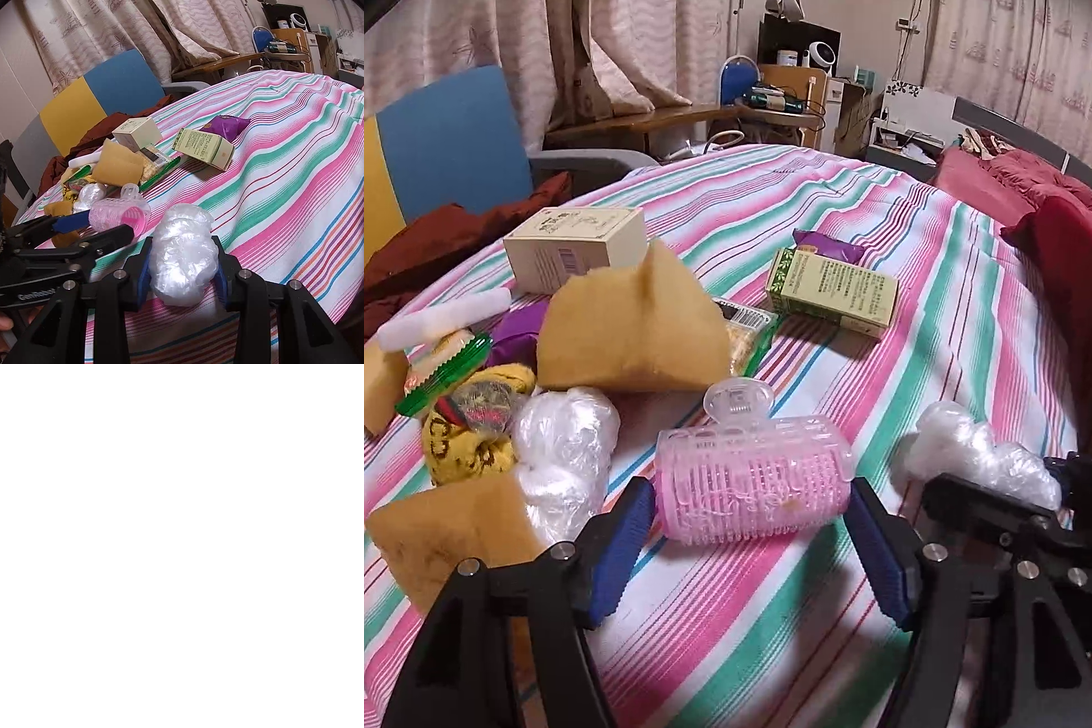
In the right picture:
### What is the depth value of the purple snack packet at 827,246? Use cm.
21.8 cm

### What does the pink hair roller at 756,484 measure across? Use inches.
2.6 in

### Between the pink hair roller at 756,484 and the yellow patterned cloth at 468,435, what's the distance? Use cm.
10.6 cm

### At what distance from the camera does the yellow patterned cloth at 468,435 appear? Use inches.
3.8 in

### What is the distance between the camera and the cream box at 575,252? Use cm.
18.7 cm

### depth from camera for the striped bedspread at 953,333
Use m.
0.206 m

